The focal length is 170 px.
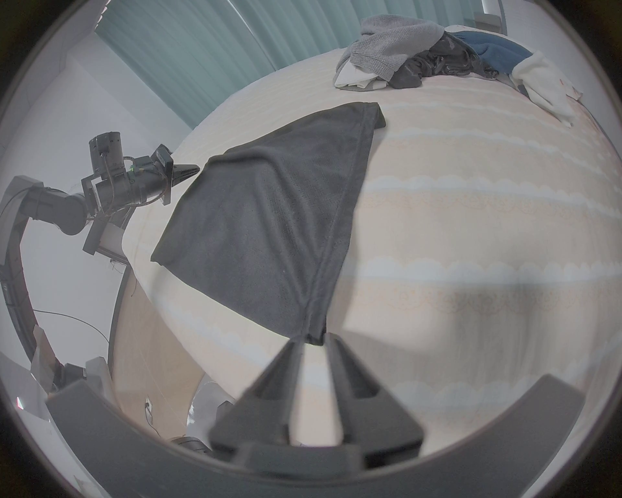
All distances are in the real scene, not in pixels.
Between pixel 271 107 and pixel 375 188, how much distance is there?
1.354 feet

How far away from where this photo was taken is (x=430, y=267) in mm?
96

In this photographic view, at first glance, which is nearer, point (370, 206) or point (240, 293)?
point (370, 206)

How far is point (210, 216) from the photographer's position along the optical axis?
239 mm

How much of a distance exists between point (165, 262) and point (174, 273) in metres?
0.06

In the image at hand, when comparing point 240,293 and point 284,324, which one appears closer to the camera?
point 284,324

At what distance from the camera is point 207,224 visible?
23.5 cm

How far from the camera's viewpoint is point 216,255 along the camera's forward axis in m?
0.20

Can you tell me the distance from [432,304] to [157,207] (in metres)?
0.70

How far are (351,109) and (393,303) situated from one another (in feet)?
0.80

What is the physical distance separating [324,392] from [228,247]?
18.1 centimetres

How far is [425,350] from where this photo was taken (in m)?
0.08

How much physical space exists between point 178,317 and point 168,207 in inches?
13.43

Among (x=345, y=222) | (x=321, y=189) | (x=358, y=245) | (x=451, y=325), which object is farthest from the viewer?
(x=321, y=189)

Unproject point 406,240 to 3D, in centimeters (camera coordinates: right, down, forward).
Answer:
(6.8, -0.6, 10.9)

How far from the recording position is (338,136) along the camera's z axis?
18.5cm

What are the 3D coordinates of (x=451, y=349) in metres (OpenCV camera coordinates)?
(0.082, 0.058, 0.071)

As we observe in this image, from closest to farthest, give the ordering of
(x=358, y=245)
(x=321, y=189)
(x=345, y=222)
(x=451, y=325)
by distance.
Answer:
1. (x=451, y=325)
2. (x=358, y=245)
3. (x=345, y=222)
4. (x=321, y=189)

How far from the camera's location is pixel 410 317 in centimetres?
8.9

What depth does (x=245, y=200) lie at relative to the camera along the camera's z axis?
211 millimetres

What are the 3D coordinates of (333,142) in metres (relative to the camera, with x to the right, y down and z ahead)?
(0.029, -0.132, 0.186)

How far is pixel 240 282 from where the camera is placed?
6.73 inches
